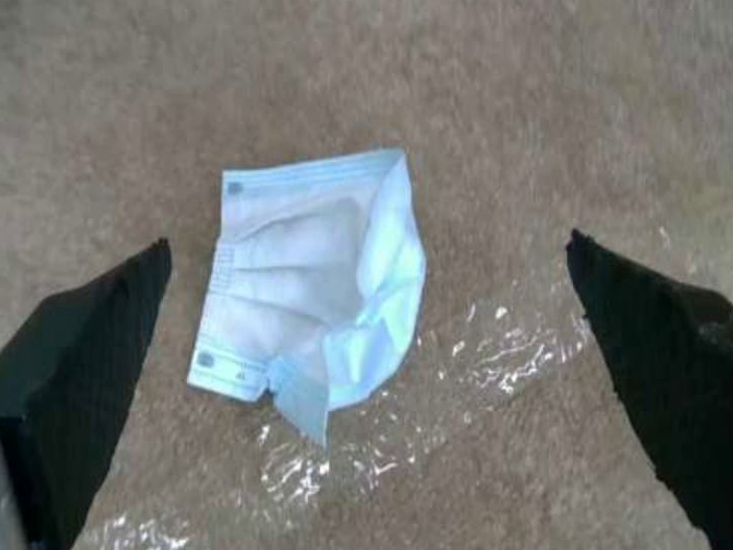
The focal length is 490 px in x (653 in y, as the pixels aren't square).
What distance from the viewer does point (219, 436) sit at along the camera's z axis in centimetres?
25.5

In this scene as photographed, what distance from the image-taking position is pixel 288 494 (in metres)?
0.256

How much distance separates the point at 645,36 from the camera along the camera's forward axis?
0.390 m

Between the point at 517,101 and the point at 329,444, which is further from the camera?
the point at 517,101

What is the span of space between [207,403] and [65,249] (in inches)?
3.99

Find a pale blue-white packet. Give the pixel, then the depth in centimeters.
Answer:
(318, 285), 25.6 centimeters

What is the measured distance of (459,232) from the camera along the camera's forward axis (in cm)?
31.9

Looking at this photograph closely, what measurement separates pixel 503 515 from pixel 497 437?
32 mm

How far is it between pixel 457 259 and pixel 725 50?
0.276 m

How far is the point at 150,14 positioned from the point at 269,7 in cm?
7.8

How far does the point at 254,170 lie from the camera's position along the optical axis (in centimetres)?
29.6

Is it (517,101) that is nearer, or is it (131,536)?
(131,536)

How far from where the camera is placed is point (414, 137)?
328 millimetres

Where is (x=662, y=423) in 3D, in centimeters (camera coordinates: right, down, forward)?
(5.7, 2.2, 9.9)

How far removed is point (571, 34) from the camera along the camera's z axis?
375 mm

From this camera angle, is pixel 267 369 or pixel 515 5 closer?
pixel 267 369

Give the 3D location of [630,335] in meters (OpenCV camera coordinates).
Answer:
(0.056, 0.009, 0.107)

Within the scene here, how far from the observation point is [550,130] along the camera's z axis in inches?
13.90
